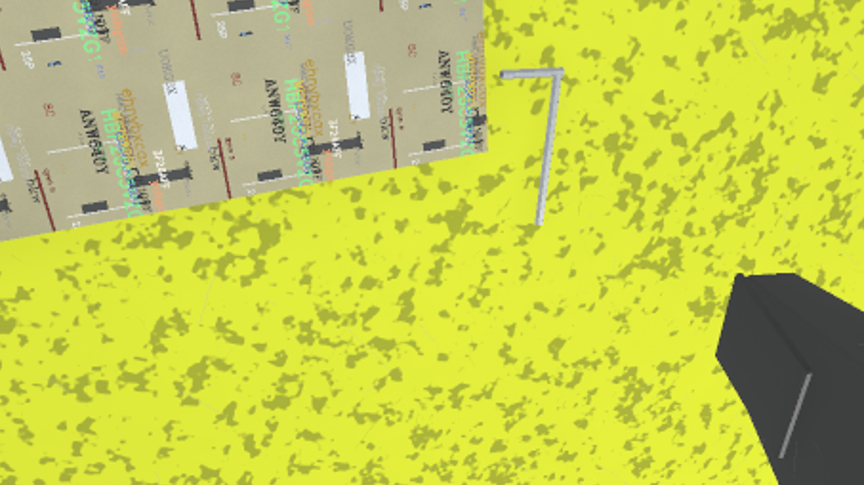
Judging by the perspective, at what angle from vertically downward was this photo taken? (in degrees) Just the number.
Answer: 34
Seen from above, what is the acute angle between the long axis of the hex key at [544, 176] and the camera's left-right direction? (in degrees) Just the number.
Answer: 86
